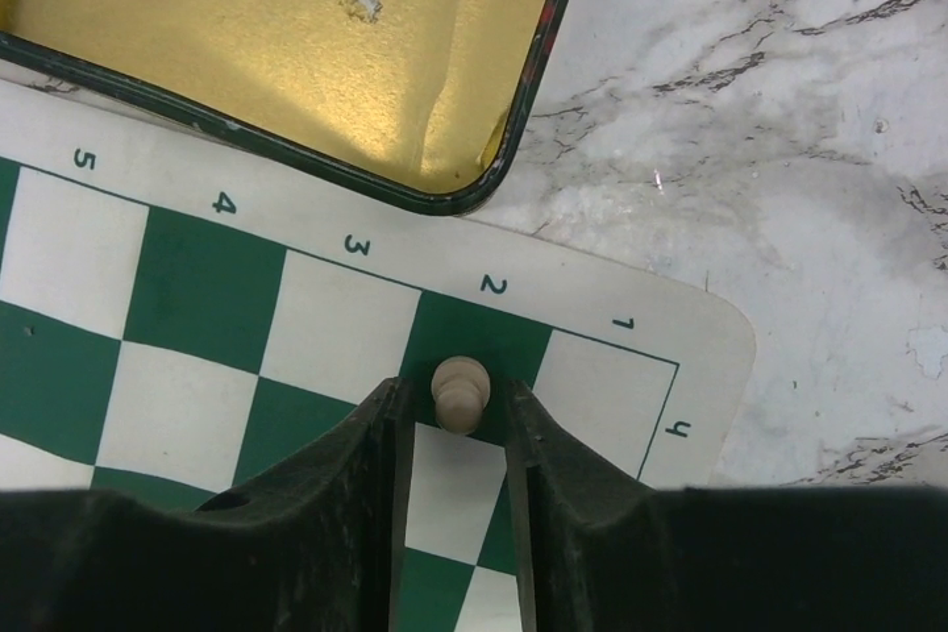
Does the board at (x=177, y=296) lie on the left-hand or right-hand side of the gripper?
left
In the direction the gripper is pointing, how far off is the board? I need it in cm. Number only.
2.2
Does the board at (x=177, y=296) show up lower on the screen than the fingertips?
no
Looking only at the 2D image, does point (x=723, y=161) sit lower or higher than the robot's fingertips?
higher
